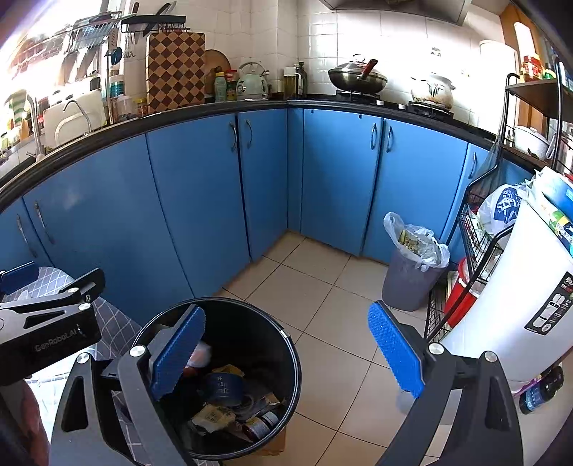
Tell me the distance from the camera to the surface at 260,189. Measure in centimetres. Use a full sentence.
In this image, the depth of the surface at 260,189 is roughly 96.3cm.
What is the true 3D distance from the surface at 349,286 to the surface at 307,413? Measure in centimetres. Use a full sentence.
The straight-line distance between the surface at 349,286 and the surface at 307,413 is 61.9cm.
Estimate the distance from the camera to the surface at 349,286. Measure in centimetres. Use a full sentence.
The surface at 349,286 has a depth from the camera of 101.7cm.
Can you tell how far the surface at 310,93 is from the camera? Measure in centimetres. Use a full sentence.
From the viewpoint of this photo, the surface at 310,93 is 127.7cm away.
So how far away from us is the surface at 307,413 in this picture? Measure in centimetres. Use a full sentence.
The distance between the lens and the surface at 307,413 is 55.8cm.
